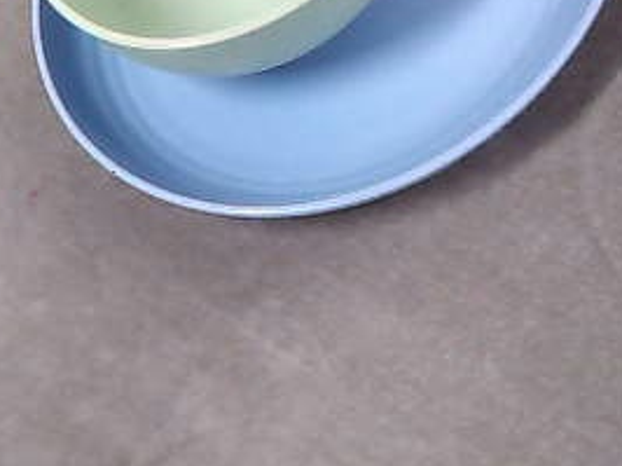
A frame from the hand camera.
Q1. How far is the blue plate located at x=466, y=38 from me, looking through this camera?
(A) 36.1 centimeters (B) 106.7 centimeters (C) 74.3 centimeters (D) 51.8 centimeters
A1. A

Q2. does point x=305, y=432 sit further than 14 centimeters away from the lens
(A) No (B) Yes
A2. B

Q3. Give the 3D distance separating the blue plate located at x=466, y=38 and point x=574, y=321.
(A) 1.0 centimeters (B) 4.7 centimeters (C) 2.2 centimeters (D) 10.2 centimeters
A3. D

